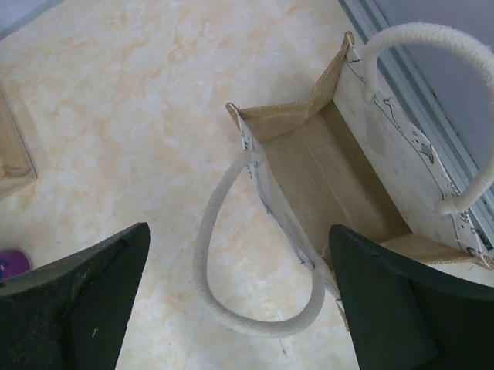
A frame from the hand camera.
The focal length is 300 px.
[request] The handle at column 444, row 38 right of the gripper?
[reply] Yes.
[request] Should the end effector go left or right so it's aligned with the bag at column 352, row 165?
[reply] Right.
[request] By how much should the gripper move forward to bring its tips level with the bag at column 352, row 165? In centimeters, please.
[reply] 19.4 cm.
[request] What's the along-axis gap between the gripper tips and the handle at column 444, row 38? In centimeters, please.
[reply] 7.8 cm.
